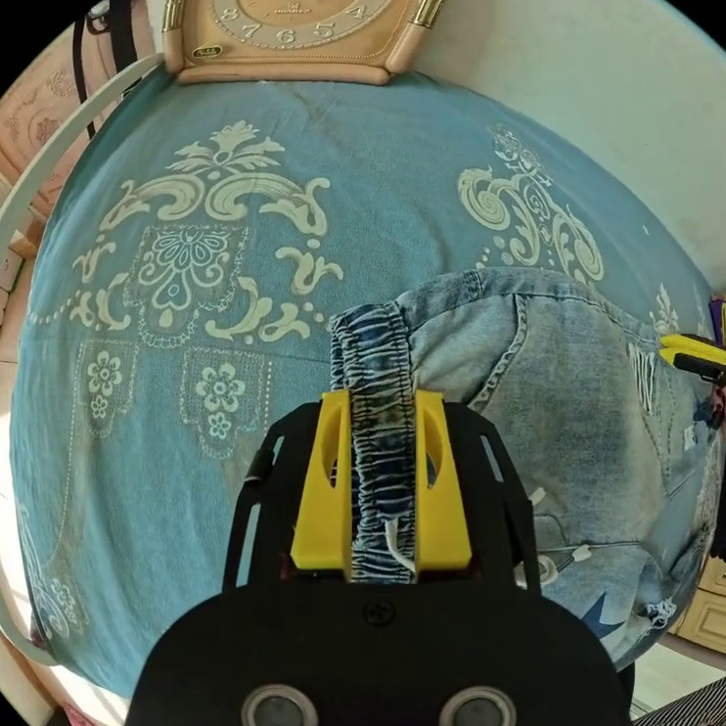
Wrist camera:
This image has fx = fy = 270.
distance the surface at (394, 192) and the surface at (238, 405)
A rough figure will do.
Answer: Around 277 mm.
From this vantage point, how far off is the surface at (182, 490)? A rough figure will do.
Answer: Around 191 mm.
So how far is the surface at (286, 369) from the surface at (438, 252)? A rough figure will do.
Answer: Around 195 mm.
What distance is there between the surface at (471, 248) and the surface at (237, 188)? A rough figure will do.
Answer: Around 267 mm.
